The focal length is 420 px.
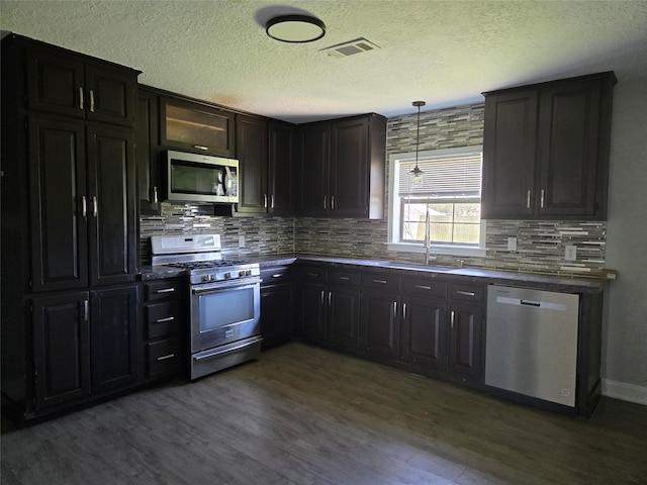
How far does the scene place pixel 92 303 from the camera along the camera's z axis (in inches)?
116

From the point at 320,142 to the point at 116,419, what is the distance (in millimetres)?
3259

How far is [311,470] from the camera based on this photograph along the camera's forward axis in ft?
7.54

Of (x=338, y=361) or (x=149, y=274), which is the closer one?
(x=149, y=274)

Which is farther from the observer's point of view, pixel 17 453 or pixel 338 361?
pixel 338 361

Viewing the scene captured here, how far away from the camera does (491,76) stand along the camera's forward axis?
315cm

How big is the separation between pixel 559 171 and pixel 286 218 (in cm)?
304

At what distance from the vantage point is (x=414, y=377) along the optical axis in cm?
365

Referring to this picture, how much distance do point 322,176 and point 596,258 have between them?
8.85ft

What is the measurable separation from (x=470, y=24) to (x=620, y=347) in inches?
106

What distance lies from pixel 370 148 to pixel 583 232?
208cm

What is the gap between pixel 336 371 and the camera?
149 inches

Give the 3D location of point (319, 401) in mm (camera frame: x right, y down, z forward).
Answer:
(-26, 1187, 3148)

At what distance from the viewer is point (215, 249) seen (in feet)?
14.1

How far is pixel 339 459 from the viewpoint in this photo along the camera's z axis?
2406mm

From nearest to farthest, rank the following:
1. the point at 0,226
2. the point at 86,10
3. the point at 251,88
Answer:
the point at 86,10
the point at 0,226
the point at 251,88

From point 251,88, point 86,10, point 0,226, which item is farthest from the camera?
point 251,88

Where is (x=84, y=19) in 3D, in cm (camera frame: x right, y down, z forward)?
(-131, -122, 231)

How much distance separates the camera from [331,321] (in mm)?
4305

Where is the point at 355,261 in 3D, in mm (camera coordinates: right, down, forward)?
(325, 191, 4309)

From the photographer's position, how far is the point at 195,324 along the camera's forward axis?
351 centimetres

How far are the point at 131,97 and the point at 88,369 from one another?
199cm

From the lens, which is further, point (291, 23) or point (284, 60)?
point (284, 60)
